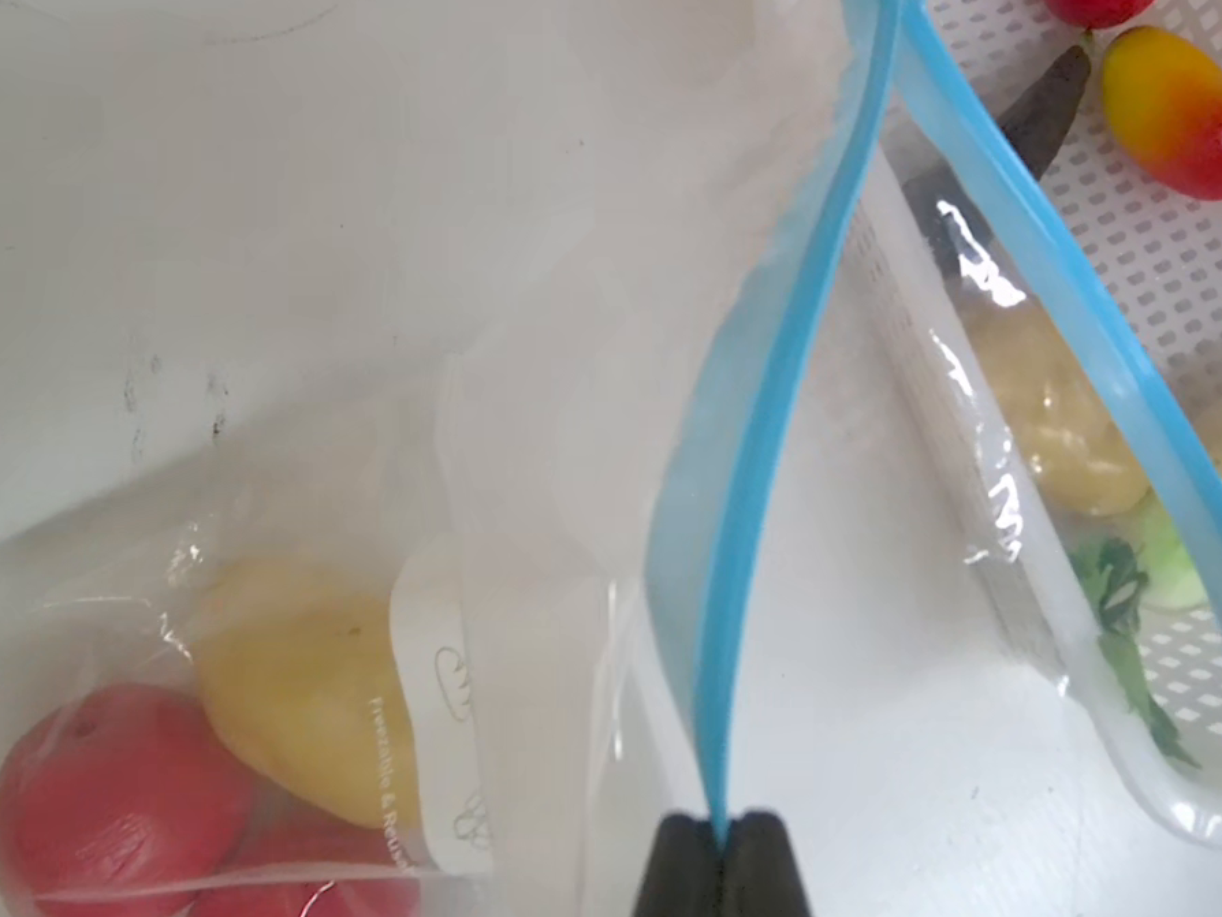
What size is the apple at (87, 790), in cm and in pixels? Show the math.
True size ≈ 6.2 cm
Edge pixels: (35, 726), (184, 908)
Size in pixels = √((184 − 35)² + (908 − 726)²) = 235 px
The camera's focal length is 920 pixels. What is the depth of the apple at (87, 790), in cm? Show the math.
Distance = focal length × true size / size in pixels = 920 × 6.2 / 235 = 24.3 cm
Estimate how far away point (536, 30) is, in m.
0.379
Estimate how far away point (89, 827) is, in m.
0.235
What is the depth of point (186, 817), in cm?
24.4
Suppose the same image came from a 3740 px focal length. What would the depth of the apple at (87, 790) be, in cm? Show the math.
Distance = focal length × true size / size in pixels = 3740 × 6.2 / 235 = 98.7 cm
